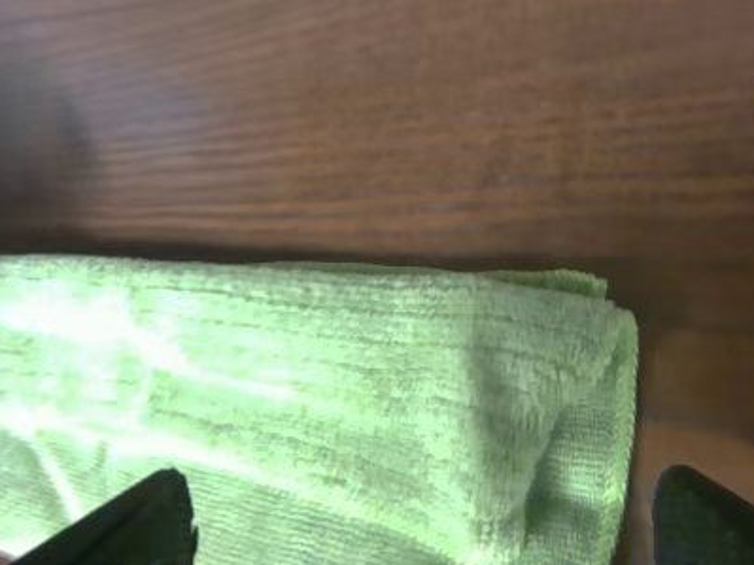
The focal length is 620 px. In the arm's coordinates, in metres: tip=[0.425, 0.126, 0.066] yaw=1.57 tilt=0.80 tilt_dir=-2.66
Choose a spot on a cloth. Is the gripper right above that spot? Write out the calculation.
Cloth: pixel (384, 409)
Spot straight below the gripper: (521, 496)
Offset right in the picture: about -0.035 m
Offset up in the picture: about 0.021 m
Picture right, in the arm's axes = (cos(yaw), sin(yaw)) = (cos(1.57), sin(1.57)) = (0.001, 1.000)
Picture up, in the arm's axes = (-sin(yaw), cos(yaw)) = (-1.000, 0.001)
Move = offset right * picture right + offset up * picture up = -0.035 * (0.001, 1.000) + 0.021 * (-1.000, 0.001) = (-0.021, -0.035) m
Goal = tip + move = (0.425, 0.126) + (-0.021, -0.035) = (0.404, 0.091) m
Distance to move = sqrt((-0.021)^2 + (-0.035)^2) = 0.041 m
Lined up (within 0.02 m)? 0.041 >= 0.02, so no
